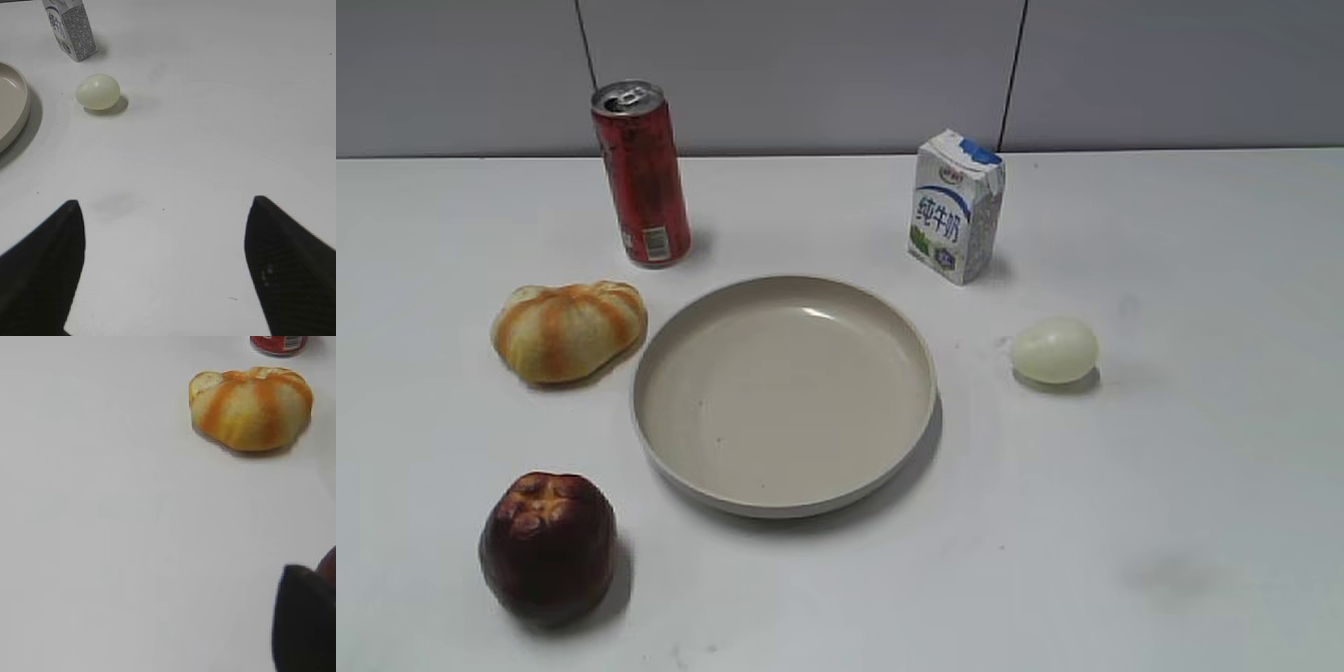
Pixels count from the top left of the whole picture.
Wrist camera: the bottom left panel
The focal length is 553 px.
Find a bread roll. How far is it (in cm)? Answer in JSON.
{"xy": [252, 407], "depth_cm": 44.7}
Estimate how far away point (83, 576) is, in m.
0.397
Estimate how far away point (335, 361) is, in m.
0.565
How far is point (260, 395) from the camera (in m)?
0.447
